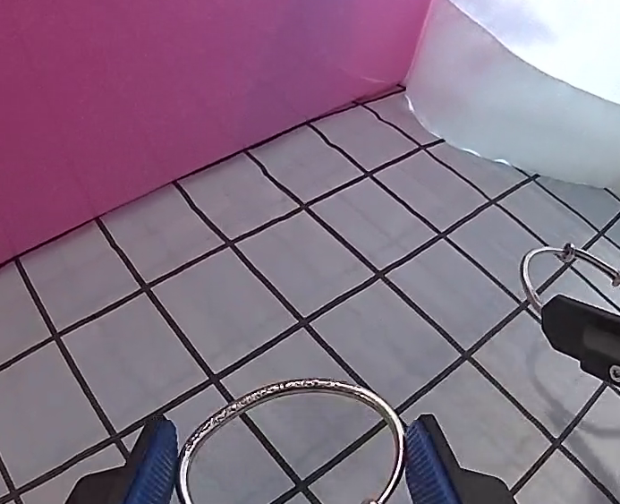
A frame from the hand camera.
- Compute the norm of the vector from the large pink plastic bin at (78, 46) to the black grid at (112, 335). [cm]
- 10.1 centimetres.
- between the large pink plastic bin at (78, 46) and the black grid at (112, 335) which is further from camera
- The black grid.
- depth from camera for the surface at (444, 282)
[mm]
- 218 millimetres.
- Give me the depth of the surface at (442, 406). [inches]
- 7.1 inches.
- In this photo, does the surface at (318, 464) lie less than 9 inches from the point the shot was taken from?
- Yep.
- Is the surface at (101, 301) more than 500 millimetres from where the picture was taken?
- Nope.
